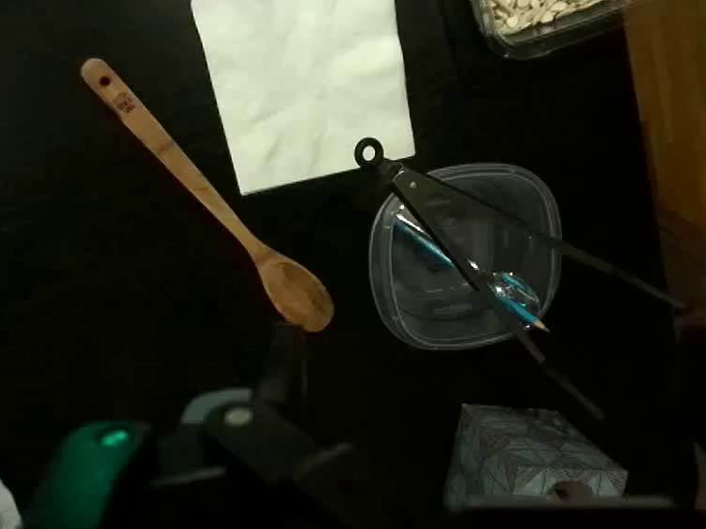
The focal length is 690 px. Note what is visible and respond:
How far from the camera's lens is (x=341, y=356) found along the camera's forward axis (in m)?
0.662

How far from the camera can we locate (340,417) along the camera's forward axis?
26.65 inches

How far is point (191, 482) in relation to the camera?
11.0 cm

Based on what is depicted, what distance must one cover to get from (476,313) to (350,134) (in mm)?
205

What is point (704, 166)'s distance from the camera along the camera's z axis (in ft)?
5.071

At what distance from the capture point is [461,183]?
1.835ft

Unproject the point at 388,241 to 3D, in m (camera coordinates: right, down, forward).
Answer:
(0.029, -0.018, 0.558)

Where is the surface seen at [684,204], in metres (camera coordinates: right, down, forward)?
(0.752, -0.136, 1.555)

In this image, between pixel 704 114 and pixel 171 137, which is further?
pixel 704 114

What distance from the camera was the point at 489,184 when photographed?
1.870 ft

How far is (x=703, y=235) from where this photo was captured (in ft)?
5.066

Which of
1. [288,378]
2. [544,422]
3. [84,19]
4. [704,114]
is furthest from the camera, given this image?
[704,114]

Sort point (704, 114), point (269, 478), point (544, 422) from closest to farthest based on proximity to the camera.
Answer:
point (269, 478) < point (544, 422) < point (704, 114)

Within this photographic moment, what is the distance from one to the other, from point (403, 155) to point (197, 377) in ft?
0.915

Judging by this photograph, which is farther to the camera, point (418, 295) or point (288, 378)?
point (418, 295)

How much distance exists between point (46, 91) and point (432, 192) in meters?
0.320

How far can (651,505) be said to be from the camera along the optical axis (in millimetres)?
99

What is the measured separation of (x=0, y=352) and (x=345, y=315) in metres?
0.304

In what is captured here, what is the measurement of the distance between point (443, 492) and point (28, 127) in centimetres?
52.7

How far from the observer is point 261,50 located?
0.584m

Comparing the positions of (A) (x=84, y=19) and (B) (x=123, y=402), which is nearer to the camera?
(A) (x=84, y=19)

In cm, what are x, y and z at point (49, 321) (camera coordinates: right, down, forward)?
(-26.3, 4.9, 59.4)

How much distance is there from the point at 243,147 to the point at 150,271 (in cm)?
13.7
